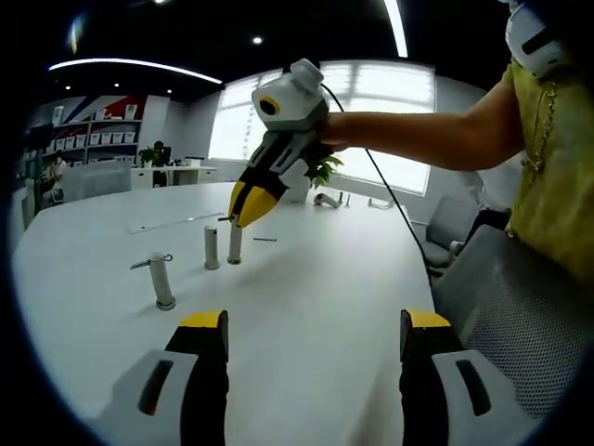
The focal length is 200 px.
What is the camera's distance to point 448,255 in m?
1.27

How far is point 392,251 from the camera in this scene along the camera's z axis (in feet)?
1.57

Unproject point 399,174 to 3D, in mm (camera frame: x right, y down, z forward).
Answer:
(1047, -622, 2118)

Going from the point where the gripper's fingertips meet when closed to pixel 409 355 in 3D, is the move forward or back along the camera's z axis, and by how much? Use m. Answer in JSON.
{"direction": "back", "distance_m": 0.047}

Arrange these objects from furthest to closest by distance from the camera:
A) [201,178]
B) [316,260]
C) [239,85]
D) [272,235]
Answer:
[239,85] → [201,178] → [272,235] → [316,260]

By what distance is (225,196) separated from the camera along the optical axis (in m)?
0.79

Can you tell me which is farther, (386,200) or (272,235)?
(386,200)

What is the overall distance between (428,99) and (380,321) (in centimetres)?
267.4

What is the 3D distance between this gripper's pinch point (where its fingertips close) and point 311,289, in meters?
0.16

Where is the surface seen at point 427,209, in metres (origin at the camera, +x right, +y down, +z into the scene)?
(1.363, -0.199, 2.023)

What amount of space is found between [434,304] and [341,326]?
0.20 m

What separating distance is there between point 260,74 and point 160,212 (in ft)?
12.19

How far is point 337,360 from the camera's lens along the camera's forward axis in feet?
0.51

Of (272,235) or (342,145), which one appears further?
(272,235)

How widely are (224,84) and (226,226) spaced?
448.6 cm

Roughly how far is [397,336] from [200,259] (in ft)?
1.01

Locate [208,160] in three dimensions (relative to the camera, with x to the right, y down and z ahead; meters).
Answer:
(-2.206, -1.410, 3.601)

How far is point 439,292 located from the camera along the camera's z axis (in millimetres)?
284

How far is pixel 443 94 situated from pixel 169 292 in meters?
2.93

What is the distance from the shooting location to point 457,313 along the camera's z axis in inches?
8.36

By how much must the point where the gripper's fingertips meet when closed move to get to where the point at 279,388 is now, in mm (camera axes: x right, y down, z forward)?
(-29, 73, 2)

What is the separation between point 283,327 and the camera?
190 millimetres

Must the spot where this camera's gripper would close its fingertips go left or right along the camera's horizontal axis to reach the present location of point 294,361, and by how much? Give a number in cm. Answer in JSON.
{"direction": "left", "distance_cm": 1.9}

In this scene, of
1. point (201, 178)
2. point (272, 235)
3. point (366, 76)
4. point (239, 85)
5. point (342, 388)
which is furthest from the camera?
point (239, 85)

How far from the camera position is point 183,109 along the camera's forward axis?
3757mm

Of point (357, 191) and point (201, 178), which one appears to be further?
point (201, 178)

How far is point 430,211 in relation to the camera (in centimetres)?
201.1
